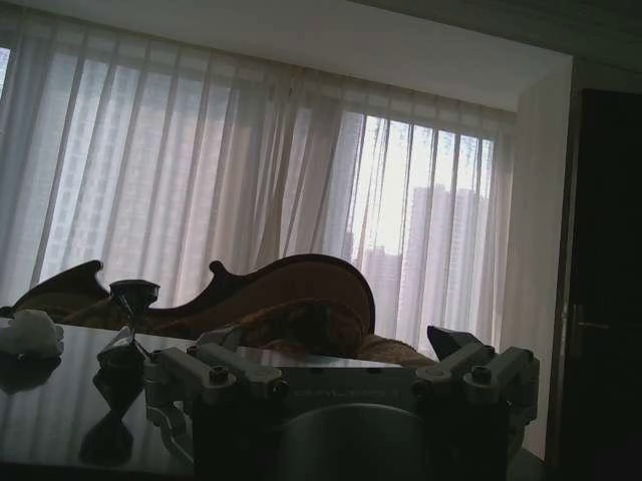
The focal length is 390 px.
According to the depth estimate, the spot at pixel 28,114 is 7.7 feet from the camera.
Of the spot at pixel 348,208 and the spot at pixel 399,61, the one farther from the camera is the spot at pixel 348,208.
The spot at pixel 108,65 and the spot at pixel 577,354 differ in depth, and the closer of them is the spot at pixel 577,354.
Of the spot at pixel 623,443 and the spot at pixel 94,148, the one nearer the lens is the spot at pixel 623,443.
